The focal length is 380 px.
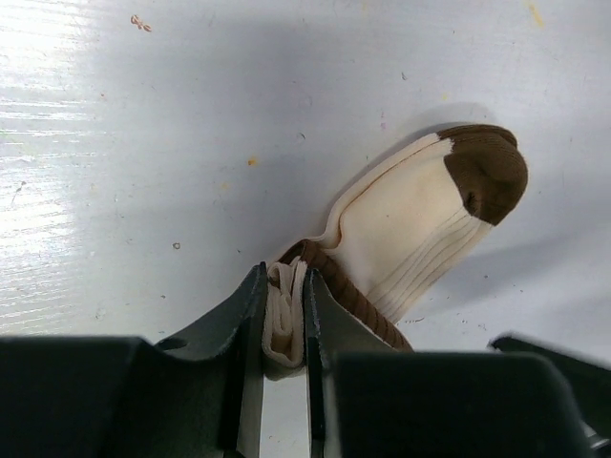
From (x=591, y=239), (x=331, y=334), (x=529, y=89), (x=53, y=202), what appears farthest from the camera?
(x=591, y=239)

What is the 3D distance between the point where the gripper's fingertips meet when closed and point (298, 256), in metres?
0.011

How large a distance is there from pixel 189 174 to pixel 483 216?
0.144 metres

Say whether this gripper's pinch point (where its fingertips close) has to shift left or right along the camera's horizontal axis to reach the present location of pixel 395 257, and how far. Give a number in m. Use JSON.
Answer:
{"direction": "right", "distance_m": 0.051}

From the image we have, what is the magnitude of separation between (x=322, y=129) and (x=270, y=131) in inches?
0.83

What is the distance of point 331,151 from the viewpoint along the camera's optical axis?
153mm

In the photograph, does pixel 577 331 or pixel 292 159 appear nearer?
pixel 292 159

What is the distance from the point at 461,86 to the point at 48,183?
0.166 meters

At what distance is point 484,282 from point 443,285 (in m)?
0.032

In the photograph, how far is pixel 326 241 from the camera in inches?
6.44

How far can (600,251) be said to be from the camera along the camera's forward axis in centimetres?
25.7

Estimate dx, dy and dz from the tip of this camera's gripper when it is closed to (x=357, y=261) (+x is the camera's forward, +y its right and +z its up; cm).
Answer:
(2.4, 3.1, 0.4)

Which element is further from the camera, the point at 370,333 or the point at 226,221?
the point at 226,221

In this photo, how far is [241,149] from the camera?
0.457 feet

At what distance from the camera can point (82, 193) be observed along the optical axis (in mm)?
125

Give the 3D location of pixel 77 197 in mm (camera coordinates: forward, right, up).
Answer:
(125, -77, 11)

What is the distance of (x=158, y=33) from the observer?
0.380 ft

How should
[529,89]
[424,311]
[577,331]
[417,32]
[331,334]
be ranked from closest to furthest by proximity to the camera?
[331,334], [417,32], [529,89], [424,311], [577,331]

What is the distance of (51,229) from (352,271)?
0.120 metres

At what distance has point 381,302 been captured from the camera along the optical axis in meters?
0.187

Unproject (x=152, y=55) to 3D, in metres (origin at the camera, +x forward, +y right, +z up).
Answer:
(0.117, -0.048, 0.056)

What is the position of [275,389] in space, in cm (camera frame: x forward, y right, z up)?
(19.4, -1.5, -8.3)

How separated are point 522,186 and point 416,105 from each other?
71mm

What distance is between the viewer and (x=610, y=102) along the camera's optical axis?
20.2cm

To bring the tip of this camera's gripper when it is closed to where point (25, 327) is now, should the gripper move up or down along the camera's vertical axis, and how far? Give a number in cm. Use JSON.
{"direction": "down", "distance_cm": 1.8}

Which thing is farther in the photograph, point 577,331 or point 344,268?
point 577,331

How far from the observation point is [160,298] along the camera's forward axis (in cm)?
15.1
